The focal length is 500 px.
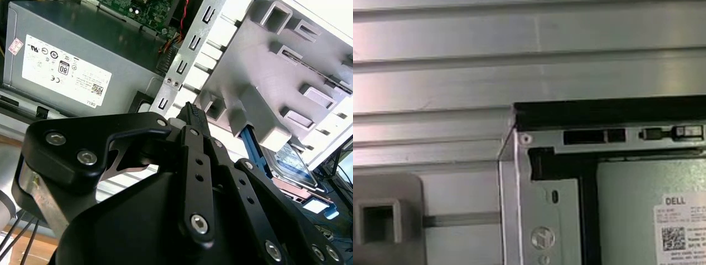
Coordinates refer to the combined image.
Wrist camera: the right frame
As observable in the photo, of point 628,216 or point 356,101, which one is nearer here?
point 628,216

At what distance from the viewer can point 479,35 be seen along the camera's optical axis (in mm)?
389

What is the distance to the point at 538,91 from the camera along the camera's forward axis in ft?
1.272

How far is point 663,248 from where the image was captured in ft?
0.723

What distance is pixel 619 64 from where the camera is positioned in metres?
0.397

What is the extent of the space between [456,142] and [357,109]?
0.079m

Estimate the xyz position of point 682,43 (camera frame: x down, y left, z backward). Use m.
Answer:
(-0.067, -0.117, -0.405)

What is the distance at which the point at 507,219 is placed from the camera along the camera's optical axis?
0.360 meters

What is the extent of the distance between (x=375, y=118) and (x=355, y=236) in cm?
9.0

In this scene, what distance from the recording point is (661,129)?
21.8cm

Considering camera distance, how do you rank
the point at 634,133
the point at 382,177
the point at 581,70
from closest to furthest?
the point at 634,133, the point at 382,177, the point at 581,70

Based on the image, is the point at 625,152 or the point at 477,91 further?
the point at 477,91

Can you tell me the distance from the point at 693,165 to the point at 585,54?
0.187 meters

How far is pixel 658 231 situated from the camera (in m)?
0.221

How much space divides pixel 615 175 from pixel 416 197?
188mm

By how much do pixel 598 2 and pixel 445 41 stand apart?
12.1 cm

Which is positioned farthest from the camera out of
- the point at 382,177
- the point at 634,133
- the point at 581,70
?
the point at 581,70

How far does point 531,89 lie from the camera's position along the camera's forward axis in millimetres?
387

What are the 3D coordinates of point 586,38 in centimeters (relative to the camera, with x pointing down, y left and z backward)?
(-7.1, -4.3, -39.8)

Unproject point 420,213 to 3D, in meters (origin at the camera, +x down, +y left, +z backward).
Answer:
(0.060, 0.081, -0.361)

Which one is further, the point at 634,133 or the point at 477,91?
the point at 477,91

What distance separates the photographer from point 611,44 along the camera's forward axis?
0.399m

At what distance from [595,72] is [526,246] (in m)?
0.220
